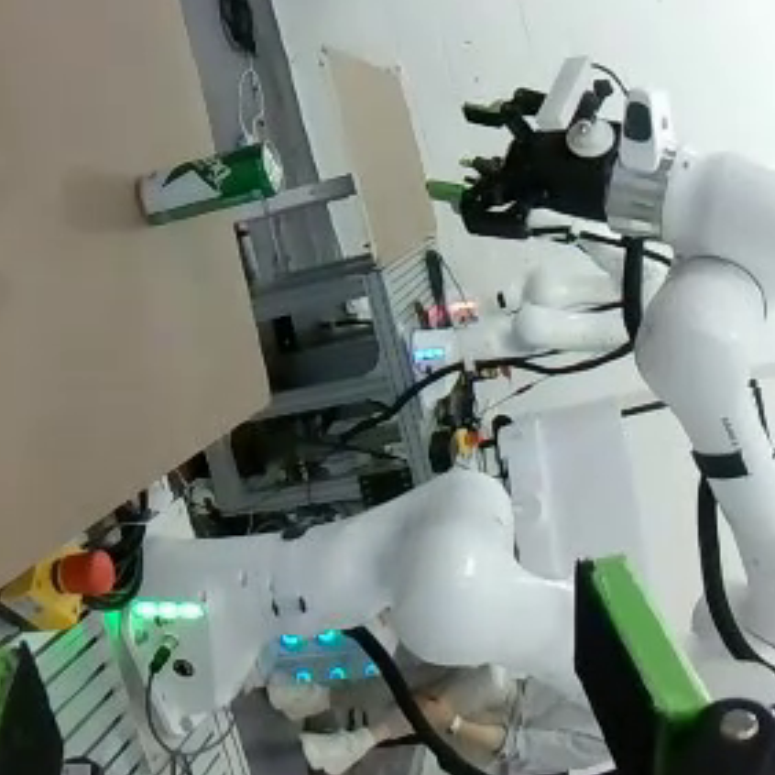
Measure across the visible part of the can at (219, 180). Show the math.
Physical size ≈ 13.8 cm
Edges: (142, 200), (280, 166)
Size in pixels = √((280 - 142)² + (200 - 166)²) = 142 px
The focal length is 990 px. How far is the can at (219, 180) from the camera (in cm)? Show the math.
Depth = focal length · physical size / size in pixels = 990 · 13.8 / 142 = 96.2 cm
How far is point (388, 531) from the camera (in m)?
0.940
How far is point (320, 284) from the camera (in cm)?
287.4
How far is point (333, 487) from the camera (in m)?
2.834
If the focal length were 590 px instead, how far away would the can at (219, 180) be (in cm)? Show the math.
Depth = focal length · physical size / size in pixels = 590 · 13.8 / 142 = 57.3 cm
